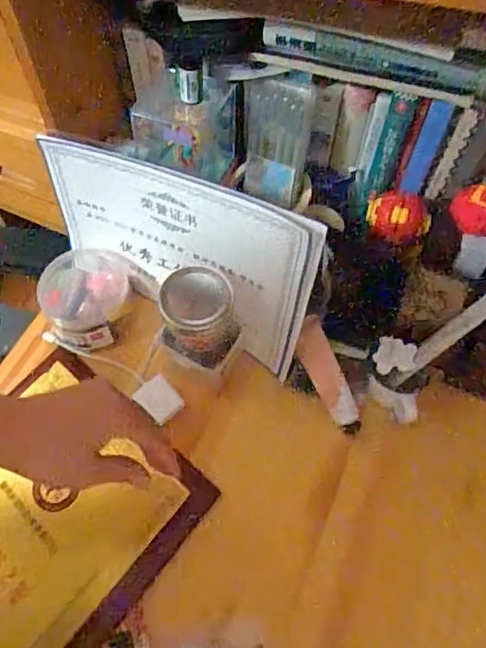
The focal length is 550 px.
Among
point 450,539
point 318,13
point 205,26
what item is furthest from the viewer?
point 450,539

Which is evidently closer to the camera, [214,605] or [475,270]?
[214,605]

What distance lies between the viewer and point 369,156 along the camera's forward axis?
605 mm

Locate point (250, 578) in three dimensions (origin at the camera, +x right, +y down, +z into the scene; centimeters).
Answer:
(0.2, 21.5, 53.5)

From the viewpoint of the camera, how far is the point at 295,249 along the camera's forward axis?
47.9cm

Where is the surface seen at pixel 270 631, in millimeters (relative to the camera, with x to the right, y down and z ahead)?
(18, 245, 515)

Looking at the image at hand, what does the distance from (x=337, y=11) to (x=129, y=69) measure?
0.27 meters

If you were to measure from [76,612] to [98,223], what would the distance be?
35.9 cm

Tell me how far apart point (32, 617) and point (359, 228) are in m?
0.48

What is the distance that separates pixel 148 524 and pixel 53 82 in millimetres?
494

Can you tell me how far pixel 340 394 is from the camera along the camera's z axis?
562mm

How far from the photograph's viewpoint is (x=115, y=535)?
0.53 metres

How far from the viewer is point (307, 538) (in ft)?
1.82

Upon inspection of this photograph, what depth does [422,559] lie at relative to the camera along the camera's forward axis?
0.55 metres

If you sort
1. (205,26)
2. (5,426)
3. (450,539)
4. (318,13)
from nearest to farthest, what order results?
(5,426)
(318,13)
(205,26)
(450,539)

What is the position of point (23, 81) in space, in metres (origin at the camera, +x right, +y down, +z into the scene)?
(-0.228, -0.251, 0.518)

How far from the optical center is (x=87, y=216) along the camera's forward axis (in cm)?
58.4

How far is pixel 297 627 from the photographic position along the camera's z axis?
0.52 m

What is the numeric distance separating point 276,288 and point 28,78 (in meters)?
0.33

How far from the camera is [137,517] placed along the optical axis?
53.1cm

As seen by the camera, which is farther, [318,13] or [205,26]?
[205,26]

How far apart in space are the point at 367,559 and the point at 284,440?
118 mm

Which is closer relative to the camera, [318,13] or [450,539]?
[318,13]
